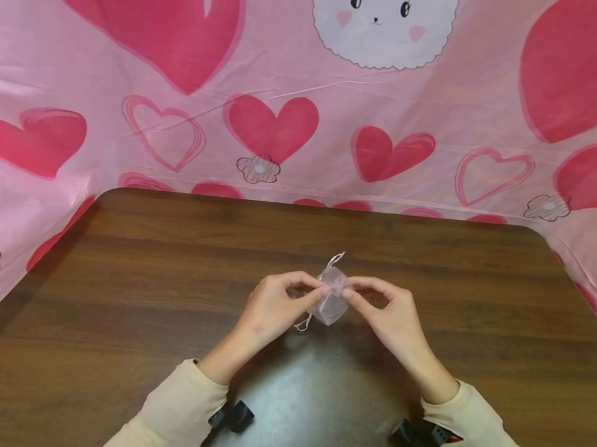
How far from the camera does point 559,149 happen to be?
48.3 cm

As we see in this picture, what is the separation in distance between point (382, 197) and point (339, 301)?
32.6 cm

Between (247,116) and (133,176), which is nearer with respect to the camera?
(247,116)

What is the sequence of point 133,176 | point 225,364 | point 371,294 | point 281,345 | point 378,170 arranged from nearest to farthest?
point 225,364, point 371,294, point 281,345, point 378,170, point 133,176

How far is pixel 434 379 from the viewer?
0.301 metres

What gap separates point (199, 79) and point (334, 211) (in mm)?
379

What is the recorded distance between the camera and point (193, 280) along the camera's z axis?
517 mm

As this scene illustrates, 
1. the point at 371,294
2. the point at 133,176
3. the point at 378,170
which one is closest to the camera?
the point at 371,294

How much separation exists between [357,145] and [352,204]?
180mm

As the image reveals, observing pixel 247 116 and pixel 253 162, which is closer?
pixel 247 116

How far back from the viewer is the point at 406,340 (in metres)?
0.315

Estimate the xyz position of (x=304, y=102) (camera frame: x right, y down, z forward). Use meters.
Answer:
(0.010, -0.216, 0.463)

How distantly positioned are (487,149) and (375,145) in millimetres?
211

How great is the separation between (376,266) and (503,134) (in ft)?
1.134

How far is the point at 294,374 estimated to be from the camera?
41.8 centimetres

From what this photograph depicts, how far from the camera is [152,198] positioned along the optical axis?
0.658 meters

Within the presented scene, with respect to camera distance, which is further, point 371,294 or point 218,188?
point 218,188

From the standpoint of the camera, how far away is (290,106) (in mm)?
472

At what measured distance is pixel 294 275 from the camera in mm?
371

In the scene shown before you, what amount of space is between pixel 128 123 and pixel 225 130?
0.183m

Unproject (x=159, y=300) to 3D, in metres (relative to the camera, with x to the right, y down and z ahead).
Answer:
(-0.220, 0.137, 0.483)

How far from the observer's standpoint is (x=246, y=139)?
1.763ft

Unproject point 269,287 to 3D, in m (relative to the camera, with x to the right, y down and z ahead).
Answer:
(-0.035, 0.086, 0.354)
